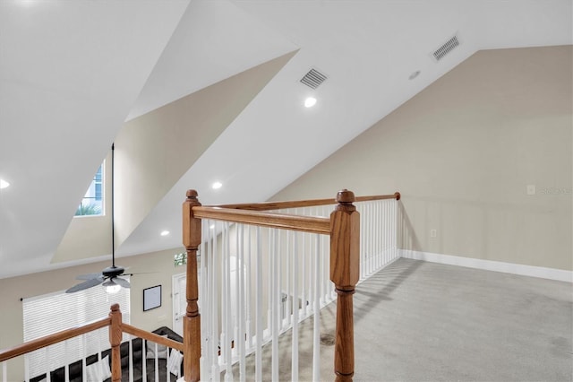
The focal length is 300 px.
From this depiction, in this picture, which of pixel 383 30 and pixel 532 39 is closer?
pixel 383 30

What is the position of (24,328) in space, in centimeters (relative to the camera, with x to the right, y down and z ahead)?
(-438, 230, 503)

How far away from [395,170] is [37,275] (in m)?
6.16

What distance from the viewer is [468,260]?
3.96m

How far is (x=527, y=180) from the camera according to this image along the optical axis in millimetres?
3604

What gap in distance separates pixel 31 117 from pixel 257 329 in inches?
95.5

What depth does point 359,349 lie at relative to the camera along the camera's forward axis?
6.80 feet

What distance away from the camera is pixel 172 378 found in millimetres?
5508

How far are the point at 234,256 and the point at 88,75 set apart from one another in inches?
196

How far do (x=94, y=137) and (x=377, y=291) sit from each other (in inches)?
123

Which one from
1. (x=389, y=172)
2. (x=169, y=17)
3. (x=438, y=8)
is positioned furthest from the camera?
(x=389, y=172)

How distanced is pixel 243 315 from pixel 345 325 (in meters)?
0.72

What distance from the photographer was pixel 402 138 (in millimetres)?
4461

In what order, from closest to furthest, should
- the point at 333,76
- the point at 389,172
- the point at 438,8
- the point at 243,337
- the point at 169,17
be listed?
the point at 243,337, the point at 169,17, the point at 438,8, the point at 333,76, the point at 389,172

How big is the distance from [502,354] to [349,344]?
156cm

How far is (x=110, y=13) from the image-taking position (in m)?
1.94

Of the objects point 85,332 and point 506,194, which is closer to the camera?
point 85,332

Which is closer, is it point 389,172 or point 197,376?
point 197,376

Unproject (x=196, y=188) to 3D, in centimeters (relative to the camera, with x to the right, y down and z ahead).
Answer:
(-129, -3, 430)

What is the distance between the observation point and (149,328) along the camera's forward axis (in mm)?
6398

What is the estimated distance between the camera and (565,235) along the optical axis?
3.41 metres

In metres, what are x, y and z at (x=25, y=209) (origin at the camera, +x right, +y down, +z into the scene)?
(-2.84, 0.20, 3.27)

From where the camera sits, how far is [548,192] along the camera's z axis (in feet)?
11.5
